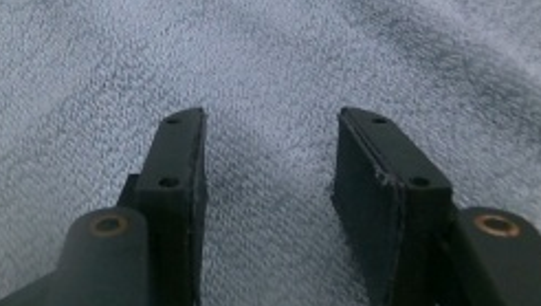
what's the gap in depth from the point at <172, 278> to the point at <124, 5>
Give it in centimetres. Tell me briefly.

It's 8.0 cm deeper.

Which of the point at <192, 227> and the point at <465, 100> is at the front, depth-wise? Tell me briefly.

The closer one is the point at <192, 227>.

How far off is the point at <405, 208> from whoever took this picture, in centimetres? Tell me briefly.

The point at <405, 208> sits about 7.3 cm away.

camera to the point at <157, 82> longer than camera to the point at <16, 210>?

Yes.

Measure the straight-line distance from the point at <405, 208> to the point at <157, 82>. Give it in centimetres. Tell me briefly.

8.2 cm or so.

